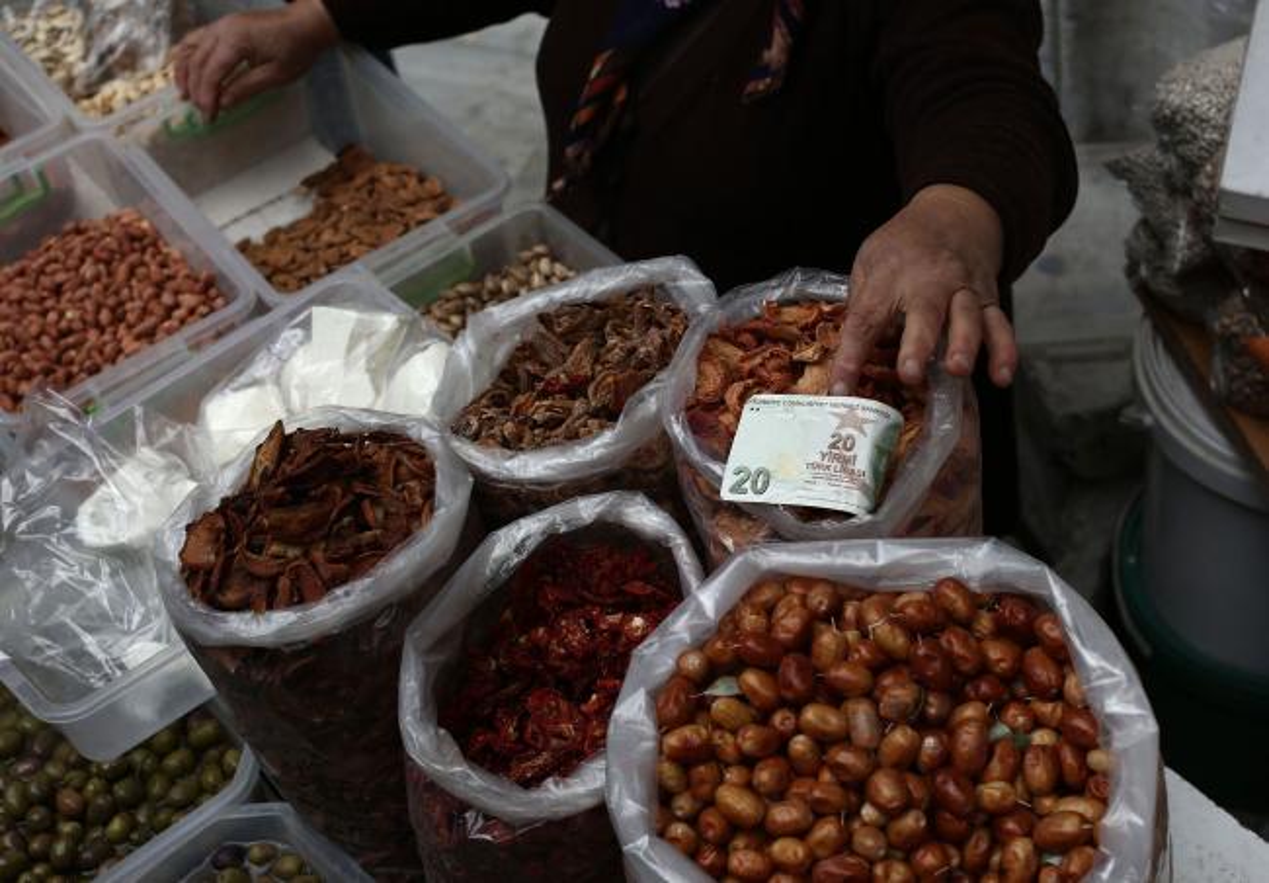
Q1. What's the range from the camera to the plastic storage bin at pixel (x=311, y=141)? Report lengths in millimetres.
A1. 1756 mm

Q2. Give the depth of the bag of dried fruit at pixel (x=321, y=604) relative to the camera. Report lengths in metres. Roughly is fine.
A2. 1.03 m

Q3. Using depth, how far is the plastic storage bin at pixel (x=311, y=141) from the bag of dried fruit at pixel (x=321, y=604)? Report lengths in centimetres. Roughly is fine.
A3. 81 cm

